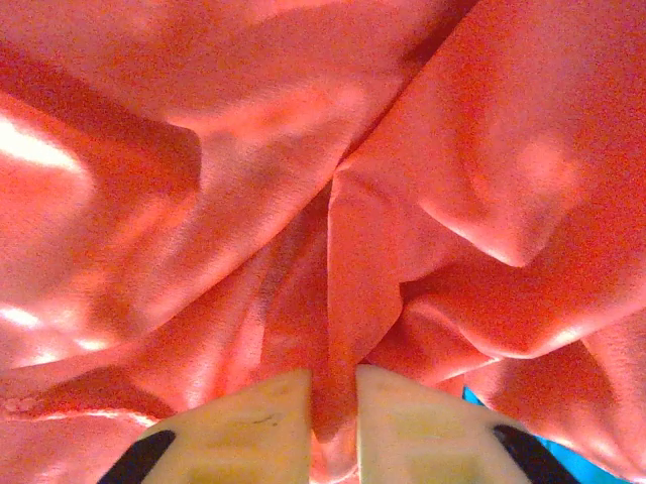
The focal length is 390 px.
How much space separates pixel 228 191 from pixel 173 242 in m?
0.02

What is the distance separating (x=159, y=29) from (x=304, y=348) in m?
0.08

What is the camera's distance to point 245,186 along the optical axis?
4.02 inches

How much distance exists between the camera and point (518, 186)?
0.09 meters

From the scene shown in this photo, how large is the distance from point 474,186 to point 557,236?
23 mm

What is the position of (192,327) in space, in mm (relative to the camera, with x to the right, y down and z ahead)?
(-38, 24, 110)

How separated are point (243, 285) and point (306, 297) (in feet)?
0.06

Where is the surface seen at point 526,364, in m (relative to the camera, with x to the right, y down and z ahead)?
(0.058, 0.035, 0.112)

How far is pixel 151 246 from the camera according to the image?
10.2 centimetres

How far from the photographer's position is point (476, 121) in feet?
0.30

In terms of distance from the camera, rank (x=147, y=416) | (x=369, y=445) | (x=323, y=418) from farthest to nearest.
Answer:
(x=147, y=416)
(x=323, y=418)
(x=369, y=445)

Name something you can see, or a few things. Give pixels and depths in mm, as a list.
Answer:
- t-shirt (424, 202): 99 mm

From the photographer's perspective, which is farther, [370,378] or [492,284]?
[492,284]

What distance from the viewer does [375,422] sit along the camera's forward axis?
6.6 centimetres

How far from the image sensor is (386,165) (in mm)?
97

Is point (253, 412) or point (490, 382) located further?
point (490, 382)

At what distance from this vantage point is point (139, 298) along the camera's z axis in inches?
4.01

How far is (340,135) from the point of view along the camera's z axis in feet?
0.33
